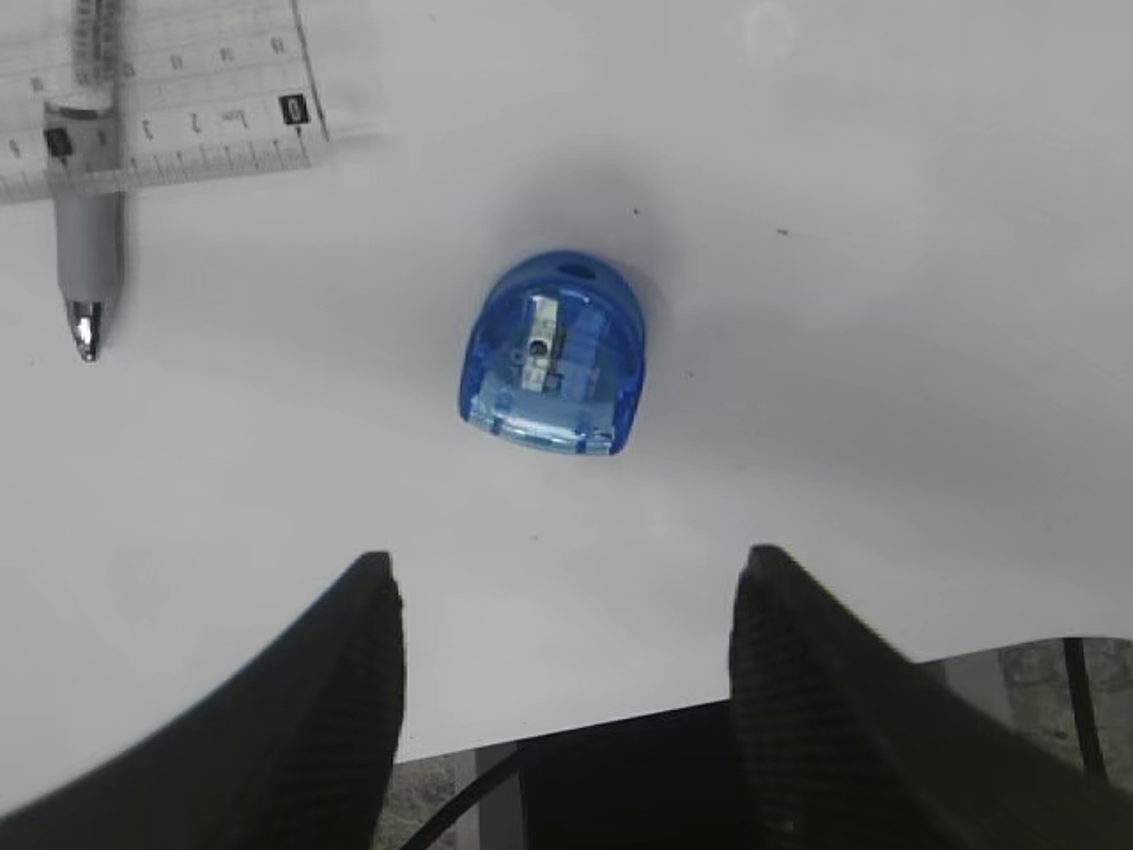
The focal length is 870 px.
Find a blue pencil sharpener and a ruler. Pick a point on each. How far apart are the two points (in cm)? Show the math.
Blue pencil sharpener: at (553, 379), depth ≈ 17.0 cm
Ruler: at (215, 78), depth ≈ 15.5 cm
Gap across the image ≈ 8.0 cm
Depth gap = 17.0 − 15.5 = 1.5 cm
Straight-line distance = √(gap across the image² + depth gap²) = √(8.0² + 1.5²) = 8.1 cm
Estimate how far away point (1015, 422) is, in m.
0.19
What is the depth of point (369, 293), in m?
0.19
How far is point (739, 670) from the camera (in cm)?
11.4
